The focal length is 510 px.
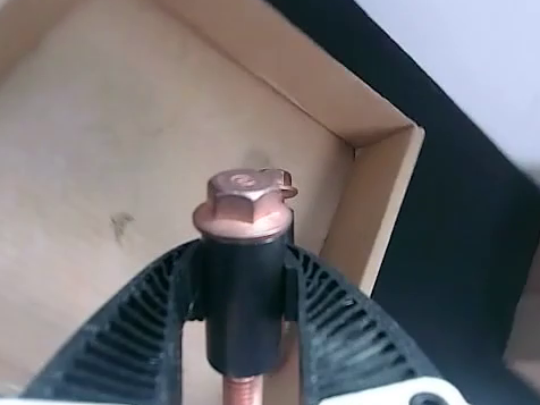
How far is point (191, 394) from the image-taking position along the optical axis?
19.4cm

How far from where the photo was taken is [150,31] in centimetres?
21.4

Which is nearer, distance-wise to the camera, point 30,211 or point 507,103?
point 30,211

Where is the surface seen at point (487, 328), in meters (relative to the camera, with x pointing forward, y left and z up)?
(0.269, -0.114, -0.066)

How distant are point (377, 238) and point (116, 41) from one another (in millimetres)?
131

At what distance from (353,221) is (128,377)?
0.144 meters

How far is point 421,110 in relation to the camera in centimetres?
28.3

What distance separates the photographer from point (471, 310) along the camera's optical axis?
267mm

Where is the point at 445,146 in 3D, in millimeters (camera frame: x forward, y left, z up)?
(286, -99, 31)

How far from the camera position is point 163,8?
8.61 inches

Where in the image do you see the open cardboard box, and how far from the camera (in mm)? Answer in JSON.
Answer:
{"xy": [47, 165], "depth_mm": 187}

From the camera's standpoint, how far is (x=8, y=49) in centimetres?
17.3

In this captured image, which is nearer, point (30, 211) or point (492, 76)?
point (30, 211)

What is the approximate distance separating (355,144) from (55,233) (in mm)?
139

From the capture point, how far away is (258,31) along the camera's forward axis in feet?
0.713

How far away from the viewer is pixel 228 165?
218 mm

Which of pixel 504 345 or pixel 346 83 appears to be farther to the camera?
pixel 504 345

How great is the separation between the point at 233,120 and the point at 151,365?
14.8 cm
